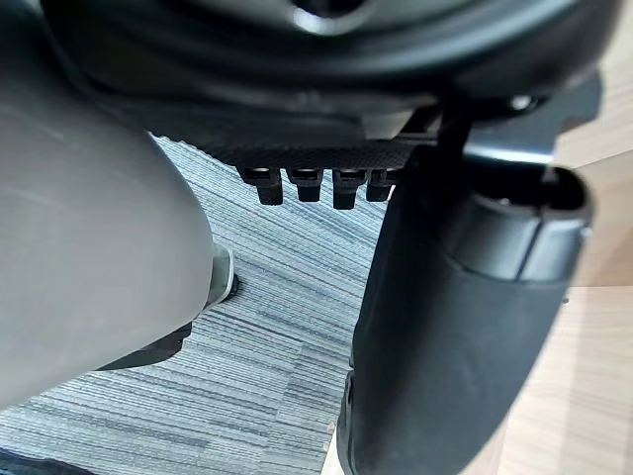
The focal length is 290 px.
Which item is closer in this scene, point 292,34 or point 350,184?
point 292,34

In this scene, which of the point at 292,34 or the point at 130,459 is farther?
the point at 130,459

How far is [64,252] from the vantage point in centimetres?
7.2

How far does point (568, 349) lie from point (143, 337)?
0.610m

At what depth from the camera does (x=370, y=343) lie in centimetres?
6.1

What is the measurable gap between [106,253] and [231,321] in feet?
1.460

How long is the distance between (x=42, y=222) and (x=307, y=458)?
0.596 m

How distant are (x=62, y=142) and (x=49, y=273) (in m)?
0.030

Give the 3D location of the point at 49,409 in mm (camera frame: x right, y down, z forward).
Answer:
(-384, 216, 396)

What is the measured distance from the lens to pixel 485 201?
42 mm

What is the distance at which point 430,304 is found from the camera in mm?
48

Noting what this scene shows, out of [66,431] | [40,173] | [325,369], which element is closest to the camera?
[40,173]

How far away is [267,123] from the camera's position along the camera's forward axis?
54 mm

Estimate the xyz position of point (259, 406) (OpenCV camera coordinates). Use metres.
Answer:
(-0.121, 0.264, 0.505)

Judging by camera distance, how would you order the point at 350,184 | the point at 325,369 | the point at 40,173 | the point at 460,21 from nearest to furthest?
the point at 460,21, the point at 40,173, the point at 350,184, the point at 325,369

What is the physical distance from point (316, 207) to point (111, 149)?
51.2cm

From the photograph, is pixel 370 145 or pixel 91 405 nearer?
pixel 370 145

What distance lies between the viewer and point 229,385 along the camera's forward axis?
1.609 feet

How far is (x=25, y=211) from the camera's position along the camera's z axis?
61 millimetres

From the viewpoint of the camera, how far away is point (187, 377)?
1.533 ft

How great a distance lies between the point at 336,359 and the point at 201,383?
23.9cm

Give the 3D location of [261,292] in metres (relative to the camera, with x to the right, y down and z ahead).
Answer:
(-0.122, 0.072, 0.527)

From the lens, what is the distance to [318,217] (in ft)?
1.923
